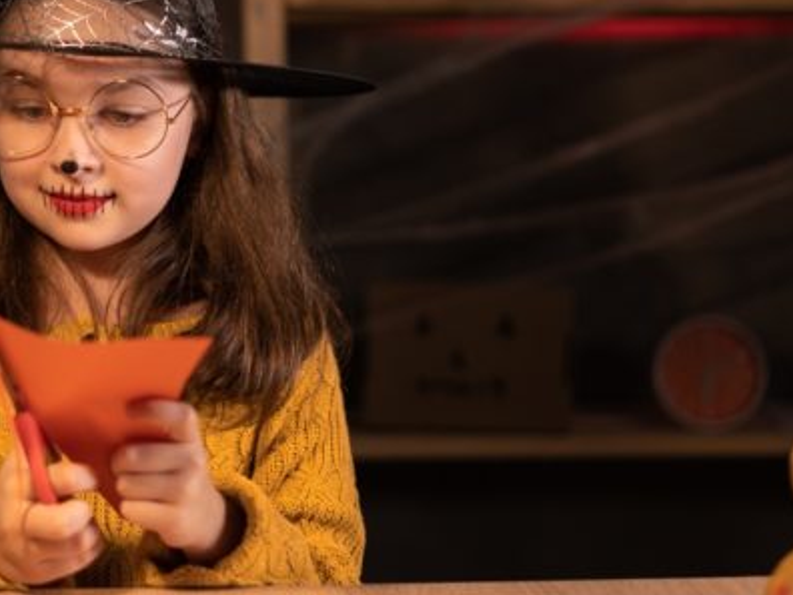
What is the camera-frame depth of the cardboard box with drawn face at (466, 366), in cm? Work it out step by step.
Edges: (364, 362), (569, 362)
Real size across the line of sight ≈ 31.3 cm
Apparent size = 569 - 364 = 205 px
Focal length ≈ 1810 px
Distance = focal length × real size / apparent size = 1810 × 31.3 / 205 = 276.4 cm
